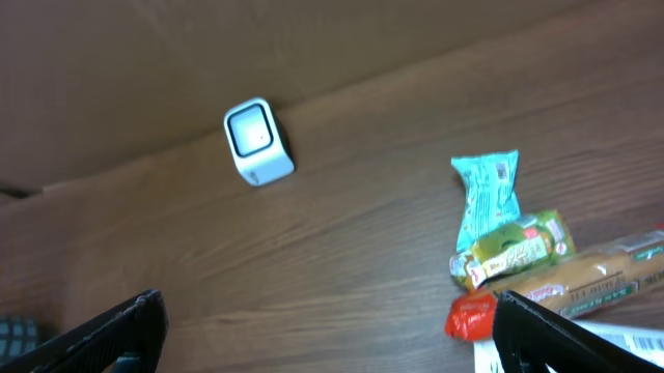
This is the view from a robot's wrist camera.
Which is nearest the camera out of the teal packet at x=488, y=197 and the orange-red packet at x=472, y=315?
the orange-red packet
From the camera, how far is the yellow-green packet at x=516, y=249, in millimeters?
382 millimeters
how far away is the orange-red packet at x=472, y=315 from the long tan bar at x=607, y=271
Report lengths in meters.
0.139 meters
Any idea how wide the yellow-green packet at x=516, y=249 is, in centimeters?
5.8 centimeters
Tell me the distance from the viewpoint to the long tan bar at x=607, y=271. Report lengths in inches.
13.2 inches
